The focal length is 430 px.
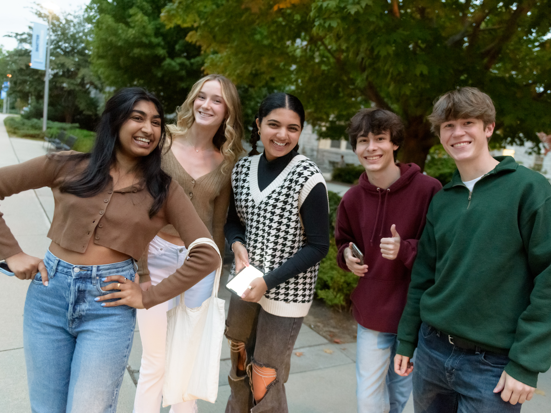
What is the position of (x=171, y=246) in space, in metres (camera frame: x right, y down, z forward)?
(-0.58, 0.22, 2.40)

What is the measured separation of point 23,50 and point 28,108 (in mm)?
5222

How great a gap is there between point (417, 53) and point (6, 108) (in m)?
78.8

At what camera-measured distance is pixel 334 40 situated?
16.2 feet

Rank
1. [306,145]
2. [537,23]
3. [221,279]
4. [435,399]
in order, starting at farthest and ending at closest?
[306,145]
[221,279]
[537,23]
[435,399]

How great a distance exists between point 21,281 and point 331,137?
576 centimetres

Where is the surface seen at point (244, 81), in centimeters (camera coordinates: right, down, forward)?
(-52, -205, 710)

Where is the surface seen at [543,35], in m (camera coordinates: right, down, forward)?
(2.75, -1.75, 4.38)

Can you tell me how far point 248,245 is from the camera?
2.32m

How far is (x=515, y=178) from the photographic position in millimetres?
1662

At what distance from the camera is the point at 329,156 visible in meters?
24.4

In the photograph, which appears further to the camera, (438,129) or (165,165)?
(165,165)

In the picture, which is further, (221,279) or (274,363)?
(221,279)

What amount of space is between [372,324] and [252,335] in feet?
2.24

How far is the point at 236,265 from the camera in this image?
2.28m

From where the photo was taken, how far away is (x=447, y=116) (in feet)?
6.10

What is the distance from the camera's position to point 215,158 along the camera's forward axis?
2.59m

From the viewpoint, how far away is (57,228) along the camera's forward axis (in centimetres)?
184

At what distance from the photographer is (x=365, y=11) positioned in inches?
150

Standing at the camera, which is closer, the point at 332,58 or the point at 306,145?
the point at 332,58

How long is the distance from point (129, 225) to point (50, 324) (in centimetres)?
51

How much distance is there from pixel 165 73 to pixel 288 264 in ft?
37.1

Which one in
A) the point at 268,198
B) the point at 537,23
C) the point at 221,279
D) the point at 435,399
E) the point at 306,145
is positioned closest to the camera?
the point at 435,399
